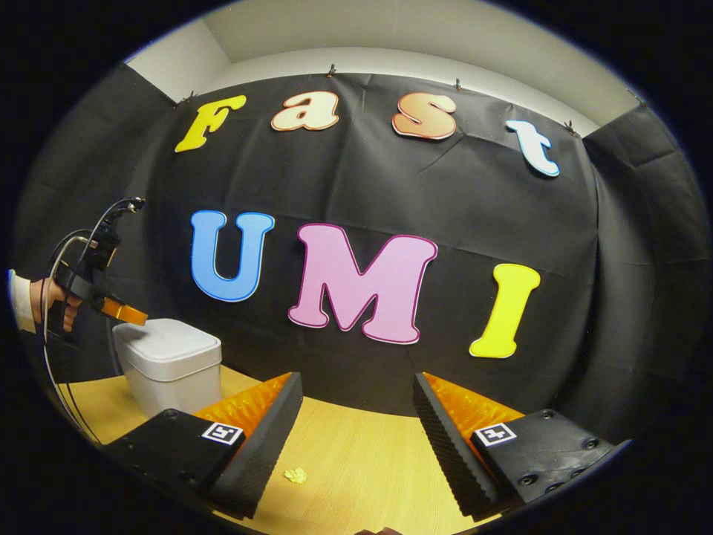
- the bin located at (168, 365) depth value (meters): 0.272
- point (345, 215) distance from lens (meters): 0.576
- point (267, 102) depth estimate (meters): 0.634
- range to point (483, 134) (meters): 0.563
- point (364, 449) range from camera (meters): 0.423
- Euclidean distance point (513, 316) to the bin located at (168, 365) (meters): 0.768
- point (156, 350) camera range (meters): 0.277
